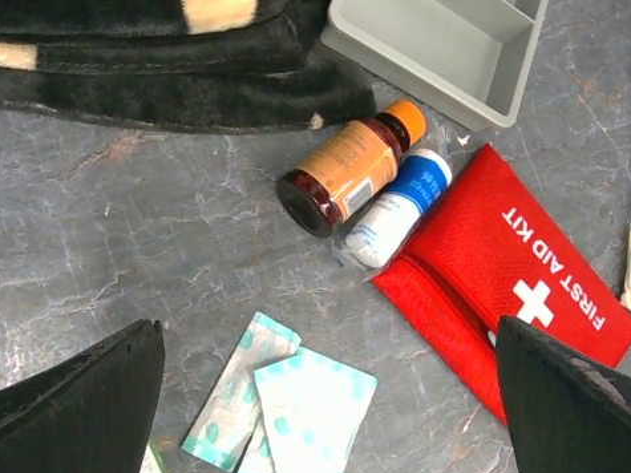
the amber bottle near column 331, row 185 grip opening: 3.9 cm.
the amber bottle near column 331, row 185 long side: 10.3 cm.
the lid near column 401, row 109–the amber bottle near column 331, row 185 distance: 7.5 cm.
deeper of the red first-aid pouch near column 488, row 265 and the amber bottle near column 331, row 185: The red first-aid pouch.
